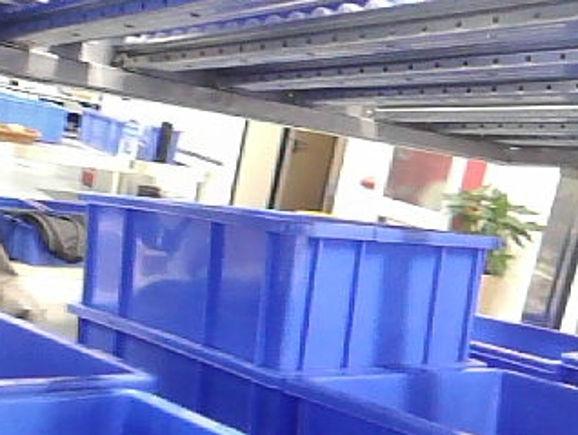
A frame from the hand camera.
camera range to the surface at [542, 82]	40.6 inches
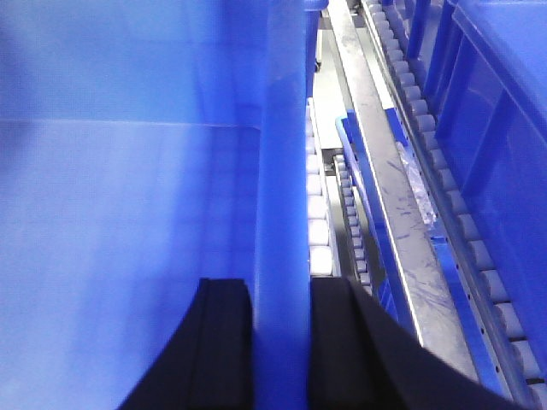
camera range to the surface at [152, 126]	13.5 inches
